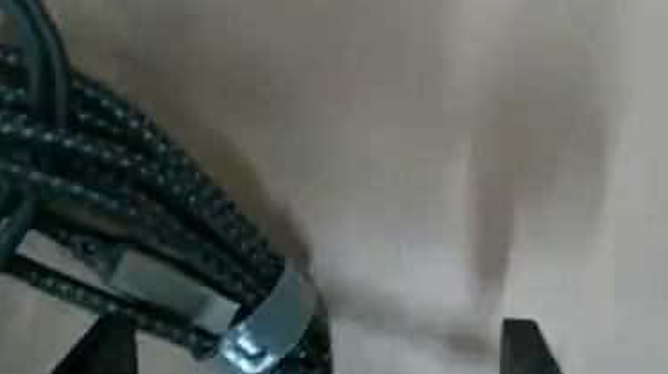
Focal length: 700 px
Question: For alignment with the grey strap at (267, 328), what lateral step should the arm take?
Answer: Roughly 0.4 in to the left for the grey strap at (267, 328).

